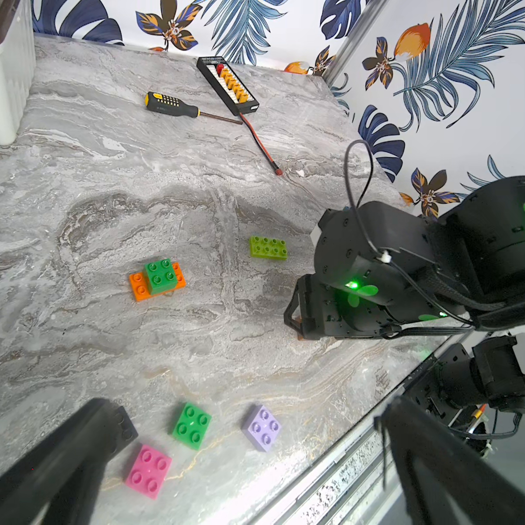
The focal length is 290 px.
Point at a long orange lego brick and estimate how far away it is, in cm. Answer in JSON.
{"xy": [139, 285], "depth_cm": 36.0}
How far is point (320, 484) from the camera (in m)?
0.35
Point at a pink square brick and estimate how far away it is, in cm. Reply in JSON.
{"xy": [151, 467], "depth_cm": 27.8}
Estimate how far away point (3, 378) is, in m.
0.28
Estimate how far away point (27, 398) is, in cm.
27.6
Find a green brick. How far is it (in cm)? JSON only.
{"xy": [192, 425], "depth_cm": 30.7}
